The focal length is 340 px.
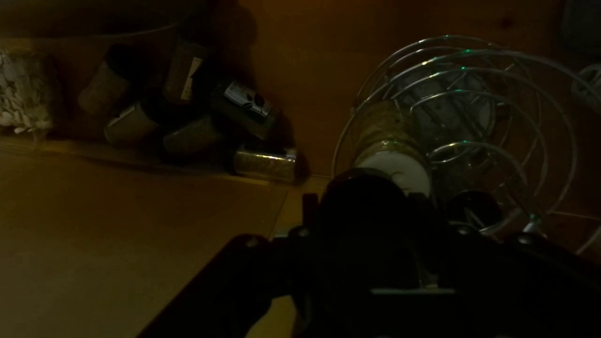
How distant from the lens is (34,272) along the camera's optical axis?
0.295 m

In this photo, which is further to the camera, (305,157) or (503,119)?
(305,157)

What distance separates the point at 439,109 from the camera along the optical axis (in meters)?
0.352

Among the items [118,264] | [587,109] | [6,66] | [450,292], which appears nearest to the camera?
[450,292]

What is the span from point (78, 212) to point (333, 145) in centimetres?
28.9

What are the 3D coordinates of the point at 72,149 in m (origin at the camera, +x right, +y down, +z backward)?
(-0.310, -0.028, -0.463)

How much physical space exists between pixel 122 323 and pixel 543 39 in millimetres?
442

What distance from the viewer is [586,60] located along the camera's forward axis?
0.327m

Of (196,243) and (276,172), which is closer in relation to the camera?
(196,243)

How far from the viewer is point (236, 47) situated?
0.392m

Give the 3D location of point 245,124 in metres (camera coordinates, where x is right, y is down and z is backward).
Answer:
(-0.065, -0.053, -0.390)

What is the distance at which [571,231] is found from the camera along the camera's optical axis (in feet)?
1.327

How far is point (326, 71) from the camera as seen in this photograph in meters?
0.383

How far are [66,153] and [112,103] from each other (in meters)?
0.104

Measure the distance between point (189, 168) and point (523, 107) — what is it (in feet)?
1.269

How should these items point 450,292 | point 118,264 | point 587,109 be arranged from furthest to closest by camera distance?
1. point 587,109
2. point 118,264
3. point 450,292

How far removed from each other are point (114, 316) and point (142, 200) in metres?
0.146

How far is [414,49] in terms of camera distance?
1.159 feet

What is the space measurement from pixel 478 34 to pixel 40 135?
0.546 m

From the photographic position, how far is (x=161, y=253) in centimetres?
31.9

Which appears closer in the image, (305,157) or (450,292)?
(450,292)

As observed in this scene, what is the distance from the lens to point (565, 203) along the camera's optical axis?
0.392 meters

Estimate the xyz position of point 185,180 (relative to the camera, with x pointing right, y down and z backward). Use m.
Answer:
(-0.142, 0.012, -0.417)
